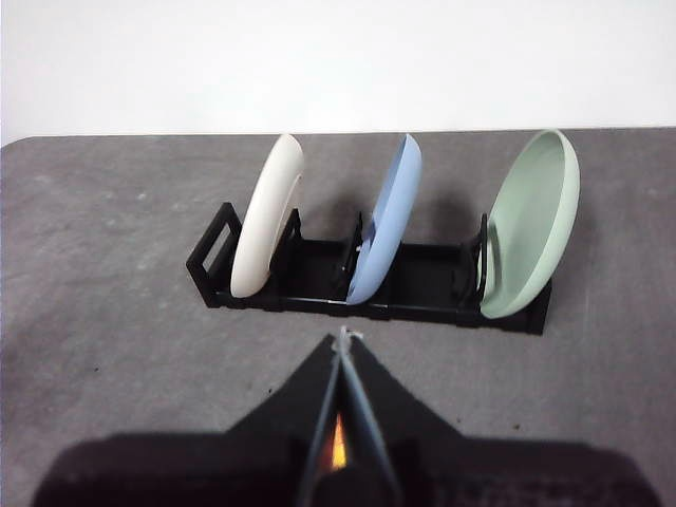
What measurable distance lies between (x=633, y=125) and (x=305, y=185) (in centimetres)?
52.4

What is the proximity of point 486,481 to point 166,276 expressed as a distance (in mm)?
654

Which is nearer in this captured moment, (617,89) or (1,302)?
(1,302)

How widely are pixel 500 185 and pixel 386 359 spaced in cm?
33.4

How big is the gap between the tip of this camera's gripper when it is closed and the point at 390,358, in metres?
0.394

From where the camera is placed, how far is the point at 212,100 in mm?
879

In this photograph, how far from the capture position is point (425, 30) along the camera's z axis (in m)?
0.713

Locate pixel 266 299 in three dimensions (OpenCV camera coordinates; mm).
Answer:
(-95, 57, 569)

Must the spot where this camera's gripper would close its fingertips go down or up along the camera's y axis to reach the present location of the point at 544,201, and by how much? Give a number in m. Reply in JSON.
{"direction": "up", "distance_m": 0.076}

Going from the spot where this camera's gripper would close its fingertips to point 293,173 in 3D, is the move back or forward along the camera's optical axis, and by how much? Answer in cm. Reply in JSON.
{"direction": "forward", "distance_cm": 36.3}

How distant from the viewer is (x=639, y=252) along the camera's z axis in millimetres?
572

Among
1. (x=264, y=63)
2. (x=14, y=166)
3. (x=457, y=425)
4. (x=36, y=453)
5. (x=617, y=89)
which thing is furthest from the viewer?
(x=14, y=166)

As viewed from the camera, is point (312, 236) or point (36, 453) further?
point (312, 236)

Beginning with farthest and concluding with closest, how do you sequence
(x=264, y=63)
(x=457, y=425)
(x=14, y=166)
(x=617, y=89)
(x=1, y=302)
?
1. (x=14, y=166)
2. (x=264, y=63)
3. (x=617, y=89)
4. (x=1, y=302)
5. (x=457, y=425)

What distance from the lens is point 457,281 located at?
56.1 centimetres

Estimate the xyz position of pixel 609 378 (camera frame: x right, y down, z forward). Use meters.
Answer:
(0.256, 0.123, 0.464)

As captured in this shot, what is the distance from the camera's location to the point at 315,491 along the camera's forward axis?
8.9 centimetres

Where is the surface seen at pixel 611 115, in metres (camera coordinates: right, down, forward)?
(0.413, -0.213, 0.747)

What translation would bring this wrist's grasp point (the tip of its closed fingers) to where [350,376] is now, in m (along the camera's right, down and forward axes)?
(0.001, 0.001, -0.030)

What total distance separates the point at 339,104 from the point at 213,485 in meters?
0.828

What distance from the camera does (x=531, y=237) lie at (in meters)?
0.487

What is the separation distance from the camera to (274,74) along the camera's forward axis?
32.18 inches

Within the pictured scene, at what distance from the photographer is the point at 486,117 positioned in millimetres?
795

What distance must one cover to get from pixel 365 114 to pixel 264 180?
42.5 centimetres

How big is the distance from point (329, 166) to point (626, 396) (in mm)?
528

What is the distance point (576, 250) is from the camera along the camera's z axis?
1.926 feet
